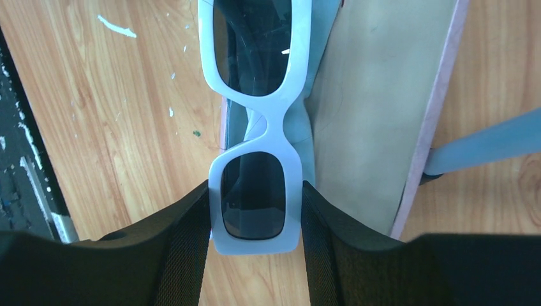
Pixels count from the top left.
> How far away from the viewer does the open pale pink oval case at pixel column 376, row 95 sit? Answer in a sentence.
The photo places the open pale pink oval case at pixel column 376, row 95 at a depth of 139 mm.
> How far away from the viewer does the light blue-grey cloth at pixel column 321, row 51 sit? Answer in a sentence.
The photo places the light blue-grey cloth at pixel column 321, row 51 at a depth of 150 mm.
> How far away from the viewer does the spot at column 283, row 73 sit? Answer in a sentence.
The photo places the spot at column 283, row 73 at a depth of 117 mm.
> How far away from the viewer does the spot at column 401, row 167 sit? Answer in a sentence.
The photo places the spot at column 401, row 167 at a depth of 138 mm.
> How far away from the viewer does the spot at column 344, row 64 sit? Answer in a sentence.
The photo places the spot at column 344, row 64 at a depth of 146 mm.
> How far away from the viewer does the spot at column 224, row 111 sit? Answer in a sentence.
The photo places the spot at column 224, row 111 at a depth of 190 mm.
